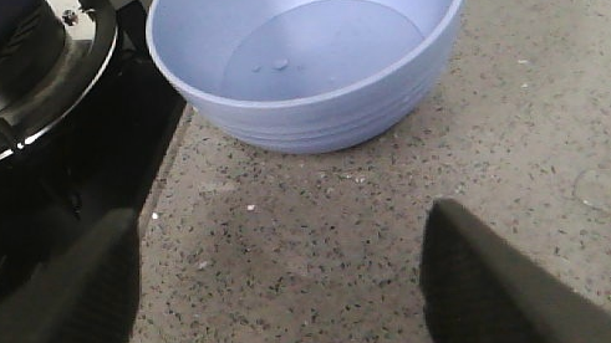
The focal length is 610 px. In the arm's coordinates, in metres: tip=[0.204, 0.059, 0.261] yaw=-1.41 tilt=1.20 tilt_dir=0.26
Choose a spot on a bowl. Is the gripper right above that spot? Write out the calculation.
Bowl: at (312, 21)
Spot straight below the gripper: below the image
Offset right in the image ~ -0.011 m
Offset up in the image ~ 0.219 m
Image right, in the arm's axes = (cos(yaw), sin(yaw)) = (cos(-1.41), sin(-1.41)) = (0.160, -0.987)
Image up, in the arm's axes = (-sin(yaw), cos(yaw)) = (0.987, 0.160)
Move = offset right * image right + offset up * image up = -0.011 * (0.160, -0.987) + 0.219 * (0.987, 0.160) = (0.214, 0.046) m
Goal = tip + move = (0.204, 0.059) + (0.214, 0.046) = (0.418, 0.105) m
Distance to move = sqrt(0.214**2 + 0.046**2) = 0.219 m
Lined up (within 0.02 m)? 0.219 >= 0.02, so no
